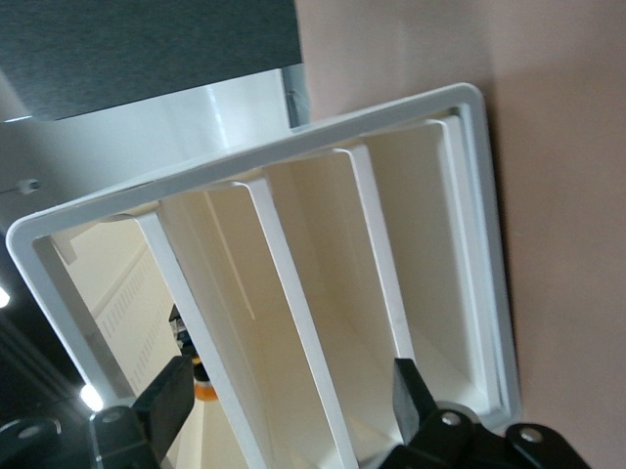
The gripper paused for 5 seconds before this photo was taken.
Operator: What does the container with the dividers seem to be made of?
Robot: It seems to be made of plastic.
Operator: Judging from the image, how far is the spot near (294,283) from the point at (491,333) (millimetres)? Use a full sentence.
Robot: The straight-line distance between the spot near (294,283) and the point at (491,333) is 169 mm.
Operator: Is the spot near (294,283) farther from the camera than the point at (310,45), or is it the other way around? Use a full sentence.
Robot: In this photo, of the spot near (294,283) and the point at (310,45), the more distant one is the point at (310,45).
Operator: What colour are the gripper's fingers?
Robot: The gripper's fingers are black.
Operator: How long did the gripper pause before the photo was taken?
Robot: It paused for 5 seconds.
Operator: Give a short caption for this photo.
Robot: Gripper facing a divided bin
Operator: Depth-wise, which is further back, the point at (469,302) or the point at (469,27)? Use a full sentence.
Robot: Of the point at (469,302) and the point at (469,27), the one with the larger depth is the point at (469,302).
